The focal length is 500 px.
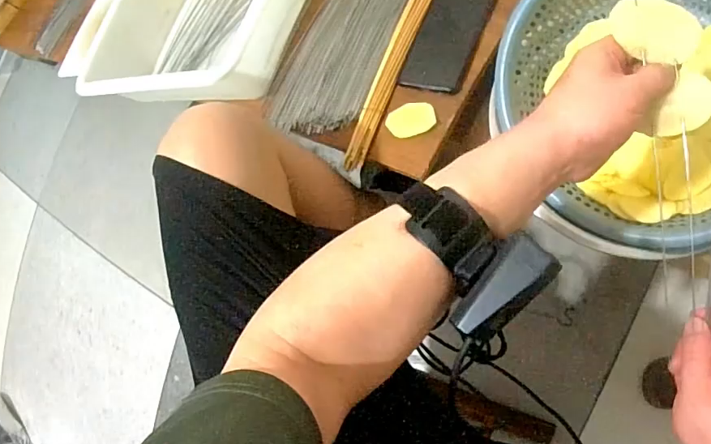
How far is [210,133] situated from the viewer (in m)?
0.427

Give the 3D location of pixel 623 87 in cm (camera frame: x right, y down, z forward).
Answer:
(16.0, -9.3, 27.6)

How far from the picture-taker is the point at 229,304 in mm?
412

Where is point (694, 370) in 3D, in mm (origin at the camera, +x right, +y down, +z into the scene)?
(221, 94, 262)

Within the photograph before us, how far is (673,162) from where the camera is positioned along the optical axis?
45.8 cm

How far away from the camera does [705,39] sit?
16.80 inches

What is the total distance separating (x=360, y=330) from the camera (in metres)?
0.280

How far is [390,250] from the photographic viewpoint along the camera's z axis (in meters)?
0.286

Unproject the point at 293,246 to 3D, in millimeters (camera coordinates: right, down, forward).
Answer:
(-55, 20, 435)

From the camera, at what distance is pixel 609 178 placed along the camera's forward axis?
1.628 ft

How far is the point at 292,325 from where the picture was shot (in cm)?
27.7

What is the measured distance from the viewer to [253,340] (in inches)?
10.95
